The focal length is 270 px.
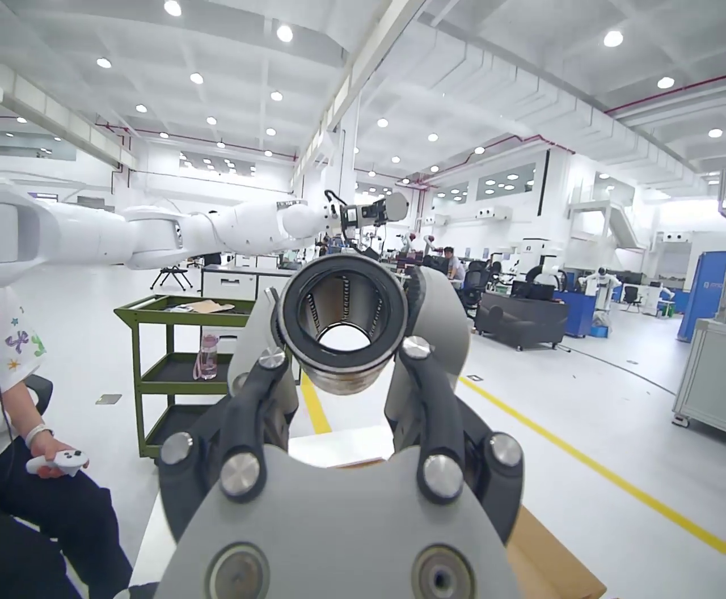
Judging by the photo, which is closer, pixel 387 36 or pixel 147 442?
pixel 147 442

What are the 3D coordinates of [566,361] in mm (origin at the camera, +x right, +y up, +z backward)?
(2451, -829, -2988)

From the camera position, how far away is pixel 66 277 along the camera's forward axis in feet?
14.376

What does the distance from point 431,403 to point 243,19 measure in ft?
15.371

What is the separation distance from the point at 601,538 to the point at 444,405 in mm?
1707

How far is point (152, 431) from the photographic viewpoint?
1.259 m

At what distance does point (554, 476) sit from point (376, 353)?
189.7 centimetres

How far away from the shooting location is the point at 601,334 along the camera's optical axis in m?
4.054

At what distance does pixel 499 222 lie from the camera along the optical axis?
231.51 inches

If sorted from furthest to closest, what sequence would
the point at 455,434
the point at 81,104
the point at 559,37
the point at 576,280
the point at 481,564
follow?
the point at 81,104
the point at 576,280
the point at 559,37
the point at 455,434
the point at 481,564

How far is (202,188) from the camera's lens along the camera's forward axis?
6.438 m

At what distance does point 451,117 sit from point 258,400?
5545mm

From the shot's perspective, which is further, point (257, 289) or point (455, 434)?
point (257, 289)

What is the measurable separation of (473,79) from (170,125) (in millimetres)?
6540

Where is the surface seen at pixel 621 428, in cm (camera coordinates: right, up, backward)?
(192.9, -100.2, -177.5)

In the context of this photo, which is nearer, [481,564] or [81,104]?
[481,564]

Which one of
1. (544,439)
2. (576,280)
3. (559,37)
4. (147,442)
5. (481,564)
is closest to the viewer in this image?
(481,564)

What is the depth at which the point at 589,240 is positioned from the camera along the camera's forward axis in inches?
188.71

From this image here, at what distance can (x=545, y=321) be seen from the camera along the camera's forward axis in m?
3.192

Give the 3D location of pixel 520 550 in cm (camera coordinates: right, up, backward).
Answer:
(30.0, -46.7, -44.1)

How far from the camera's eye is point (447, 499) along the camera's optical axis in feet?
0.172

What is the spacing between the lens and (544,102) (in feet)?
10.184

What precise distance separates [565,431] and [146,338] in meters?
3.629
